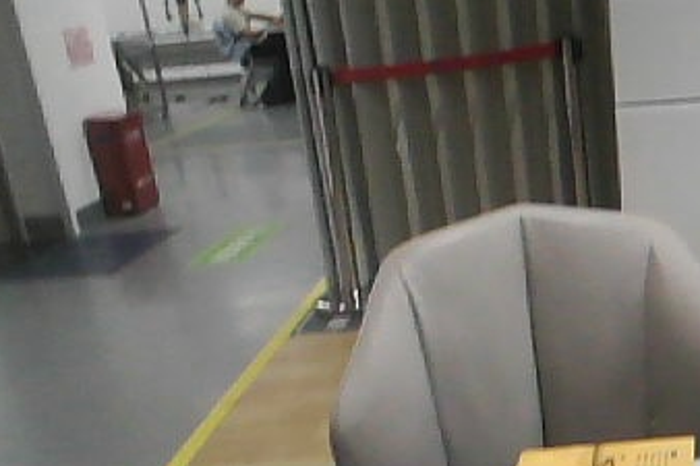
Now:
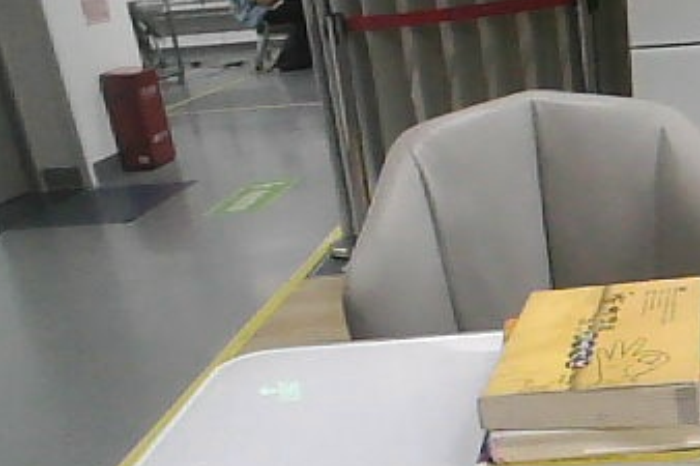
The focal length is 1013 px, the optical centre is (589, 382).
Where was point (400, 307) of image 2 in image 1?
[388, 441]
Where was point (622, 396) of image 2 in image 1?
out of view
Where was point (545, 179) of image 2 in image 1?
[533, 297]
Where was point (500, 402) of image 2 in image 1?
out of view
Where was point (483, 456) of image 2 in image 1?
out of view
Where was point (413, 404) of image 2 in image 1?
out of view
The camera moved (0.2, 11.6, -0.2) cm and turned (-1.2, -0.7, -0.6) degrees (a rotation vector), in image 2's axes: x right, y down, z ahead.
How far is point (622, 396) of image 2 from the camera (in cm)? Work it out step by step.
Match in image 1: out of view, so can't triangulate
Depth ≈ 65.3 cm
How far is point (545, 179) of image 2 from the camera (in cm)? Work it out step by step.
Match in image 1: (533, 297)
Lens distortion: small
Without the rotation = (533, 297) rotated by (1.2, 0.7, 0.6) degrees = (546, 275)
Parallax in y = 275 - 179 = 96 px
Pixels from centre = 275 - 382 = -107 px
Depth = (focal length × move down - pixels from centre × move ahead) / parallax = (1013 × 11.6 - (-107) × (-0.2)) / 96 = (11750.8 - 21.4) / 96 = 11729.4 / 96 = 122.2 cm
